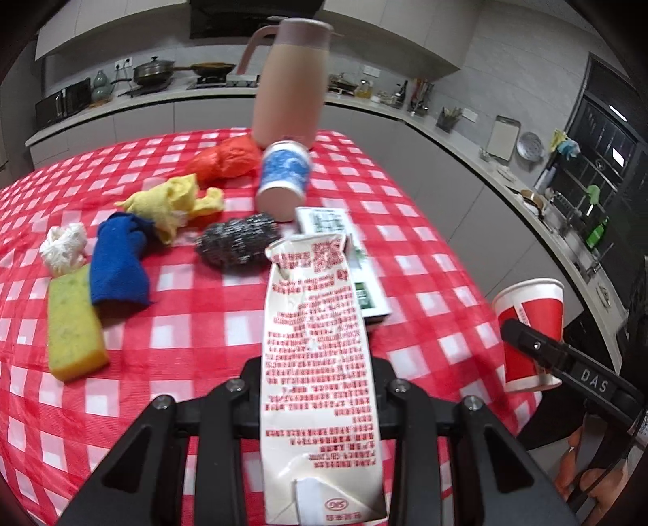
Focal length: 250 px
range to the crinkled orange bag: 11 inches.
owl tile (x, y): Not in the image.
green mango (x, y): No green mango in view.
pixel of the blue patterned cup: (286, 178)
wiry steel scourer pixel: (239, 241)
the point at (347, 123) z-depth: 60 inches.
